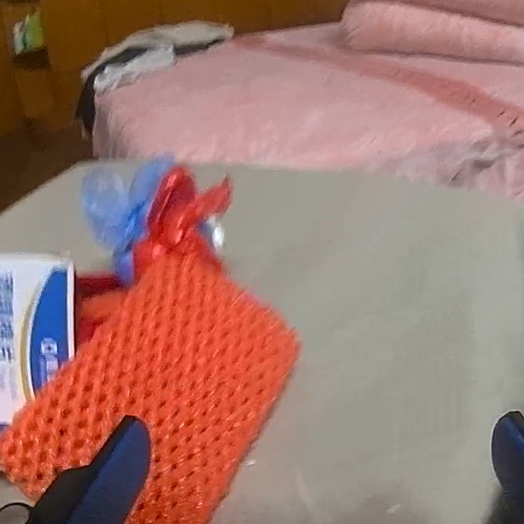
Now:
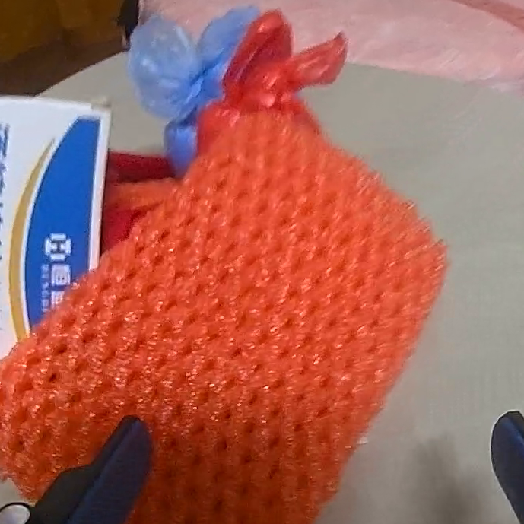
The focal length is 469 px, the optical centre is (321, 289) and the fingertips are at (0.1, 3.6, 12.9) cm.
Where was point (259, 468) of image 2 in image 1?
[180, 473]
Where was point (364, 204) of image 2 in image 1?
[237, 311]
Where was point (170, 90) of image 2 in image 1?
[113, 227]
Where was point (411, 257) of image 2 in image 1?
[271, 340]
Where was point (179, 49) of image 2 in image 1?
[117, 196]
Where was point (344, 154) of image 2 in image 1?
[225, 278]
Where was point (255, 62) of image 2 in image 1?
[168, 206]
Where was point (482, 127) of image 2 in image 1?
[369, 218]
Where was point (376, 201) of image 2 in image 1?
[246, 308]
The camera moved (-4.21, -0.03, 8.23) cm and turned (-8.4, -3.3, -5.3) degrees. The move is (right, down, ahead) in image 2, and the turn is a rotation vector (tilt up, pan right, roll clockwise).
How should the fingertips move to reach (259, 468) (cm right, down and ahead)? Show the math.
Same point in image 1: (180, 473)
Lens distortion: too large to triangulate
Estimated depth ≈ 11.5 cm
Right of the camera ≈ -1.6 cm
Down from the camera ≈ 4.6 cm
From the fingertips = (right, down, depth) - fingertips = (-1.6, 4.6, 11.5) - (0.1, 3.6, 12.9) = (-1.7, 1.0, -1.4) cm
Between the fingers? yes
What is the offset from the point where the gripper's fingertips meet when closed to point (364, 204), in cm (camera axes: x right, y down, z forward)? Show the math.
Same point in image 1: (237, 311)
Lens distortion: small
With the camera's turn undone = (237, 311) rotated by (8.4, 3.3, 5.3) degrees = (266, 236)
Shift in x = 266 - 364 = -98 px
Pixels from centre = 266 - 321 = -55 px
Depth = (focal length * move right - pixels from centre * move ahead) / shift = (469 * (-4.21) - (-55) * 8.23) / (-98) = (-1974.49 - (-452.65)) / (-98) = -1521.84 / (-98) = 15.5 cm
Right of the camera = (x - centre x) * depth / focal length = (364 - 321) * 15.5 / 469 = 1.4 cm
Down from the camera = (y - centre y) * depth / focal length = (204 - 289) * 15.5 / 469 = -2.8 cm
From the fingertips = (right, down, depth) - fingertips = (1.4, -2.8, 15.5) - (0.1, 3.6, 12.9) = (1.3, -6.4, 2.6) cm
Between the fingers? no
